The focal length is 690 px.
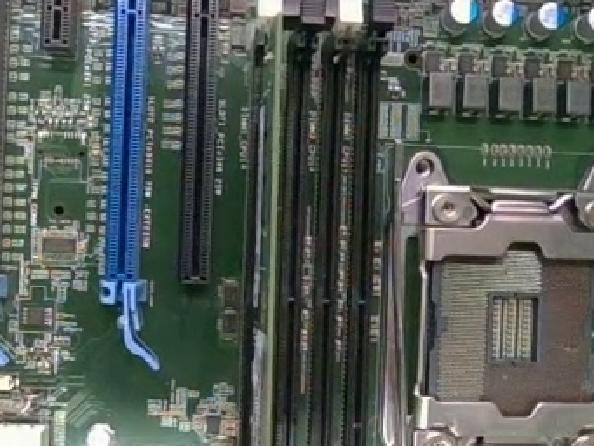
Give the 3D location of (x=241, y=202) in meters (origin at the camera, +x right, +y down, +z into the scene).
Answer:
(-0.017, -0.006, 0.204)

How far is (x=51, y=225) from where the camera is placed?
19.5 cm

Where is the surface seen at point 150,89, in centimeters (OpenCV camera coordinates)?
(-4.3, -3.9, 20.2)

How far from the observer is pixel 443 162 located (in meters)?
0.213

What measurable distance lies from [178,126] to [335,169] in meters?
0.048

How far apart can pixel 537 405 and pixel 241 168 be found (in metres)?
0.114

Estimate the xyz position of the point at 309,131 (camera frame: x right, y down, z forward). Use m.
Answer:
(0.003, -0.027, 0.206)

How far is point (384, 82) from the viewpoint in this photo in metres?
0.212

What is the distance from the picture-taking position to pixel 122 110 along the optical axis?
191 millimetres

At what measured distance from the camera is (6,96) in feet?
0.642

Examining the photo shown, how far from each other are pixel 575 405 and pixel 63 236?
0.525 feet

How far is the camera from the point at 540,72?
219 millimetres

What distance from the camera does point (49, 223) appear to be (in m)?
0.195

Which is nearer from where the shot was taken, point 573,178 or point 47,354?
point 47,354

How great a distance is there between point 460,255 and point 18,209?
130 millimetres

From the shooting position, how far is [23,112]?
7.71 inches

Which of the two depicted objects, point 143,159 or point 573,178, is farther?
point 573,178

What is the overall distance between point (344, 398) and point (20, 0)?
0.496 feet

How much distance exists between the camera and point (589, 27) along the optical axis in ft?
0.705

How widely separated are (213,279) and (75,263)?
0.041m
